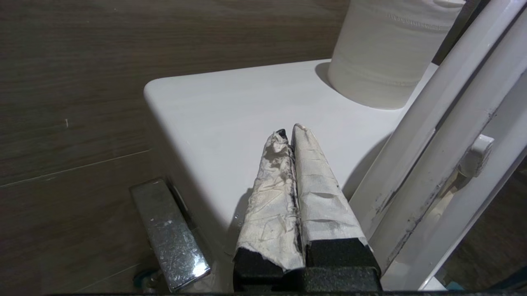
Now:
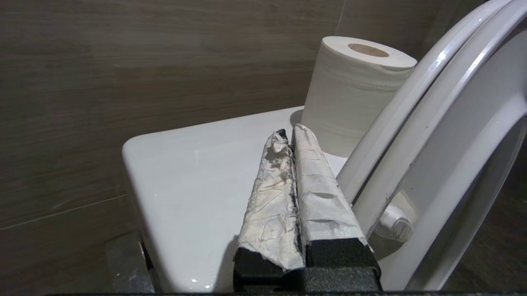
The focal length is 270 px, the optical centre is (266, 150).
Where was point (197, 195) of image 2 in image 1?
[236, 136]
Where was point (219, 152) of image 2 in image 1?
[250, 97]
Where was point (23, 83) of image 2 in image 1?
[23, 13]
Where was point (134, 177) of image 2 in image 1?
[163, 117]
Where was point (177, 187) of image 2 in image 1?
[212, 127]
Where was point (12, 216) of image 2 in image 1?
[17, 170]
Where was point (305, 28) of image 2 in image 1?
out of view
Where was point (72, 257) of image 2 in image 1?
[79, 218]
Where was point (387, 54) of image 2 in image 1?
out of view
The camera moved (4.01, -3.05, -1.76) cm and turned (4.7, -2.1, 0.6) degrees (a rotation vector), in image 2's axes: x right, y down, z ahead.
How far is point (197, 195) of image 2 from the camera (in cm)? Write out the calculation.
Match in image 1: (236, 136)
Lens distortion: small
Corrected for the turn = (236, 136) rotated by (-4.7, 2.1, -0.6) degrees = (246, 158)
Disparity in x = 246 − 197 = 49 px
Pixels from centre = 246 − 266 = -20 px
Depth = (focal length × move right − pixels from centre × move ahead) ÷ disparity = (270 × 4.01 − (-20) × (-1.76)) ÷ 49 = (1082.7 − 35.2) ÷ 49 = 1047.5 ÷ 49 = 21.4 cm
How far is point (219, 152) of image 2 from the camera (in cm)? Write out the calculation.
Match in image 1: (250, 97)
Lens distortion: small
Corrected for the turn = (250, 97) rotated by (-4.7, 2.1, -0.6) degrees = (260, 120)
Disparity in x = 260 − 219 = 41 px
Pixels from centre = 260 − 266 = -6 px
Depth = (focal length × move right − pixels from centre × move ahead) ÷ disparity = (270 × 4.01 − (-6) × (-1.76)) ÷ 41 = (1082.7 − 10.56) ÷ 41 = 1072.14 ÷ 41 = 26.1 cm
